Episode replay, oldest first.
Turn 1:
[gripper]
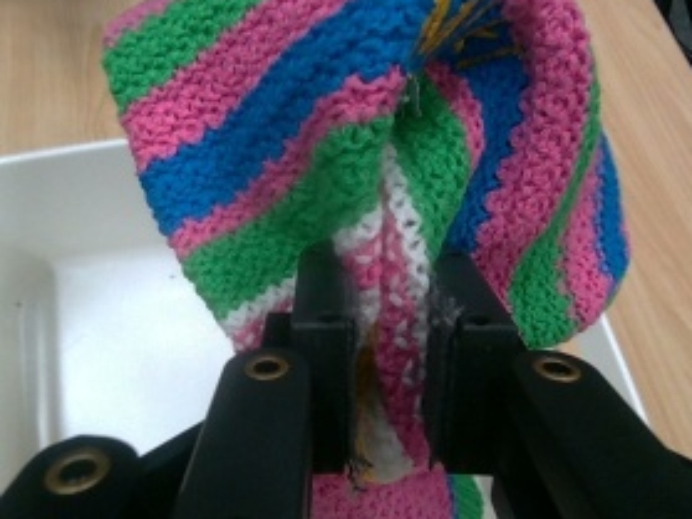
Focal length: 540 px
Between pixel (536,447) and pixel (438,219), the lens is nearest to pixel (536,447).
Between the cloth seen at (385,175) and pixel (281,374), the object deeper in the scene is the cloth seen at (385,175).
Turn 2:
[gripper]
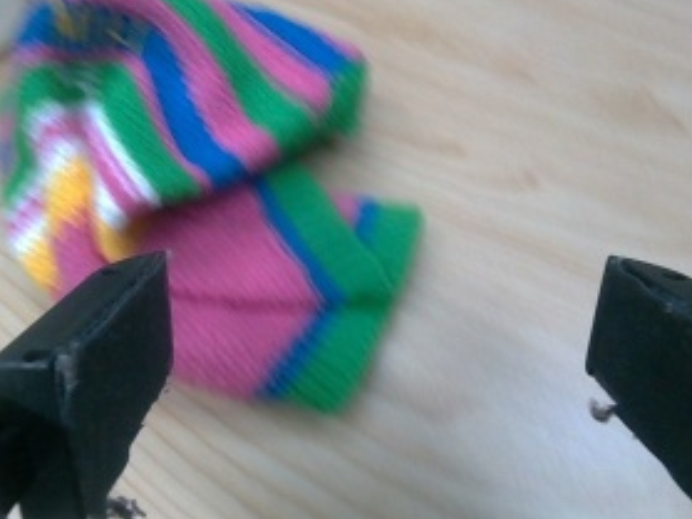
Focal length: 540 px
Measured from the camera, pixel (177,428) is 17 centimetres away.
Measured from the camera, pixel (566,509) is 16 centimetres away.
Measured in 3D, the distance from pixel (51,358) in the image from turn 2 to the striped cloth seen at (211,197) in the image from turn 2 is 12 centimetres.
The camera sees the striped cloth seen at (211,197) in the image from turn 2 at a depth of 18 centimetres.
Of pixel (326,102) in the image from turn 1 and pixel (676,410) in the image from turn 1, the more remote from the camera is pixel (676,410) in the image from turn 1.
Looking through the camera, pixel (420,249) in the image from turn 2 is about 20 centimetres away.
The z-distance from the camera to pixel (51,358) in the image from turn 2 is 6 centimetres.
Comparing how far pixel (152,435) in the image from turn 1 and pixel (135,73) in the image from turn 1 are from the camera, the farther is pixel (152,435) in the image from turn 1.
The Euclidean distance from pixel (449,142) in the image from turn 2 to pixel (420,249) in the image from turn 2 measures 6 centimetres.
